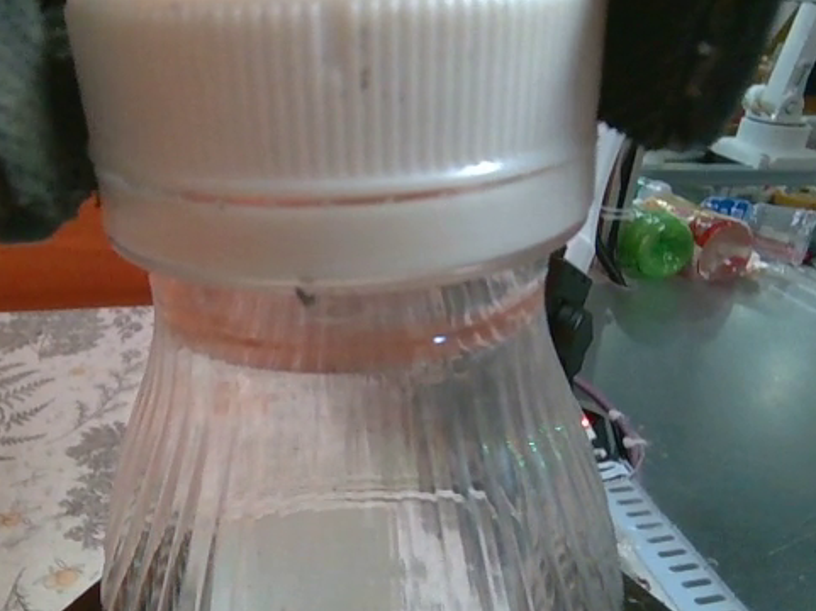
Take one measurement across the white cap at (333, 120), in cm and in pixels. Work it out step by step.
Actual size ≈ 4.3 cm
Edge pixels: (90, 127), (594, 114)
Size in pixels = sqrt((594 - 90)^2 + (127 - 114)^2) = 504 px
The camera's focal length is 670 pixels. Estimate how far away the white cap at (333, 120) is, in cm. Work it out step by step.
Distance = focal length * actual size / size in pixels = 670 * 4.3 / 504 = 5.7 cm
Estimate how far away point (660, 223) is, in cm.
71.4
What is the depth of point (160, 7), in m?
0.048
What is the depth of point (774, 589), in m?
0.362
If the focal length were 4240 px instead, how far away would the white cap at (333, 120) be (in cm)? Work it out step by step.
Distance = focal length * actual size / size in pixels = 4240 * 4.3 / 504 = 36.2 cm
